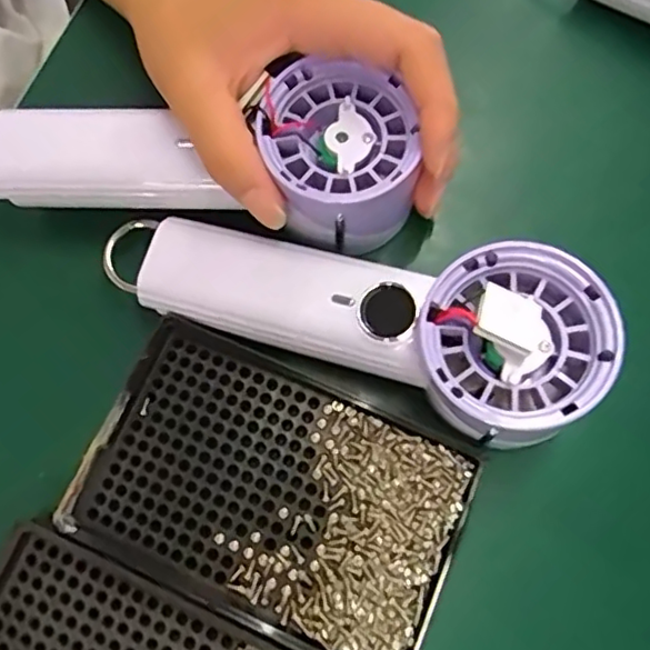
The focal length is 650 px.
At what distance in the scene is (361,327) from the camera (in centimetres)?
24.0

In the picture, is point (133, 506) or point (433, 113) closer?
point (433, 113)

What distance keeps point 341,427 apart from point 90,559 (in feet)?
0.351

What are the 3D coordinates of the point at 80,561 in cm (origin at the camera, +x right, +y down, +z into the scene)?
(-9.2, 8.9, 24.8)

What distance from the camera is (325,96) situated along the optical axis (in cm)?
25.4

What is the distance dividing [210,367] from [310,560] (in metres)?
0.083

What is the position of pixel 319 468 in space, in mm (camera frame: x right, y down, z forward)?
(-2, 55, 254)

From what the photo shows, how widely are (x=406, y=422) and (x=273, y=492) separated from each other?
0.057m

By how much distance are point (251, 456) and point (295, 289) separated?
0.067 m

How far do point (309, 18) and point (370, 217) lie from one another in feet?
0.251

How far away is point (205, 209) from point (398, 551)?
15.2 cm

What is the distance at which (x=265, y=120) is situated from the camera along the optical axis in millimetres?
240

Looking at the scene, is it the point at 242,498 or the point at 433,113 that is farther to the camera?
the point at 242,498

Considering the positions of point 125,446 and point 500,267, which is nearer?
point 500,267

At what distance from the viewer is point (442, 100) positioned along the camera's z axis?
0.223 meters

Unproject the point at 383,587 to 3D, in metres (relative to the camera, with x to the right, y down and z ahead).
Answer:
(0.021, 0.094, 0.241)

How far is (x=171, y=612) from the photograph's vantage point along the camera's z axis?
9.63 inches

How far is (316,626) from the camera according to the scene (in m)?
0.239

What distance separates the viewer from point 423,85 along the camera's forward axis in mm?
225

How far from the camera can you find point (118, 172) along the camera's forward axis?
25.7 cm

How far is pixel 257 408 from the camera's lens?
0.853 feet
